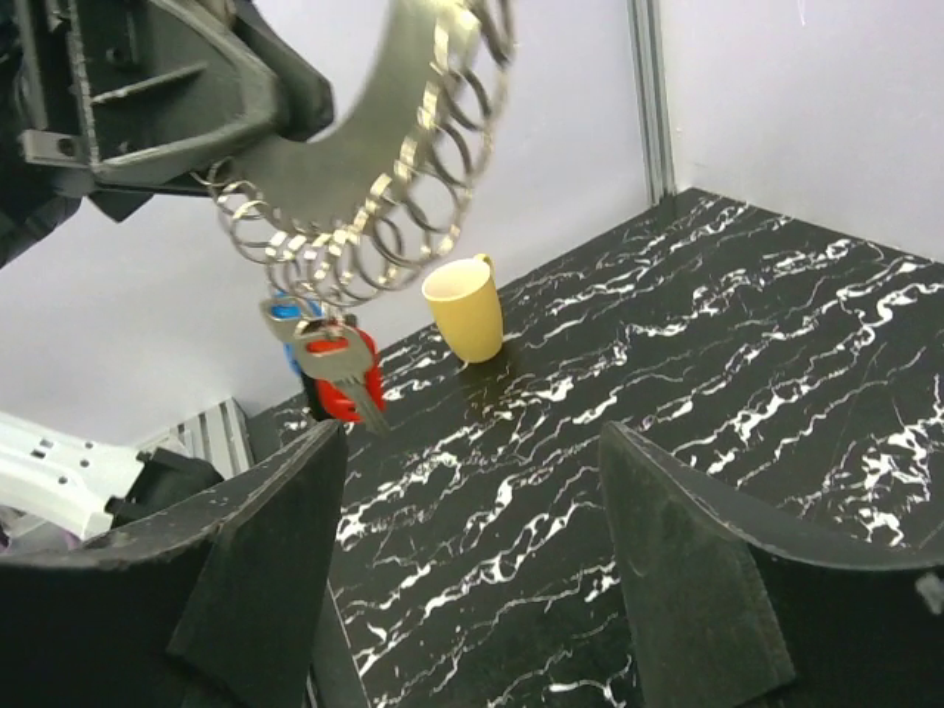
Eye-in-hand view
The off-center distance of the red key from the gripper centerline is 4.2 centimeters left.
